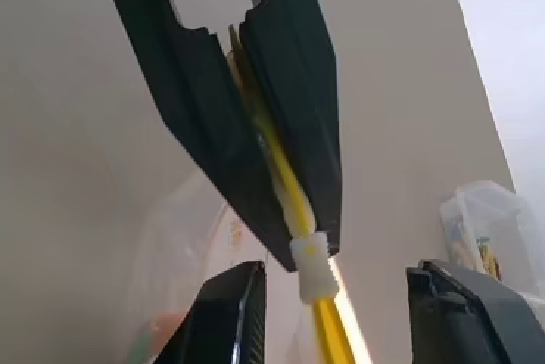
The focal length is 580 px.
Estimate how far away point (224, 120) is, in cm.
10.6
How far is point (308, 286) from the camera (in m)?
0.108
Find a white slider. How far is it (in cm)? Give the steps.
Pixel: (310, 258)
Endpoints: (305, 236), (321, 299)
Size in pixels = sqrt((321 - 305)**2 + (299 - 236)**2) = 65 px
Actual size ~ 1.2 cm
Depth = focal length * actual size / size in pixels = 580 * 1.2 / 65 = 10.7 cm
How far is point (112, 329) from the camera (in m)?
0.218
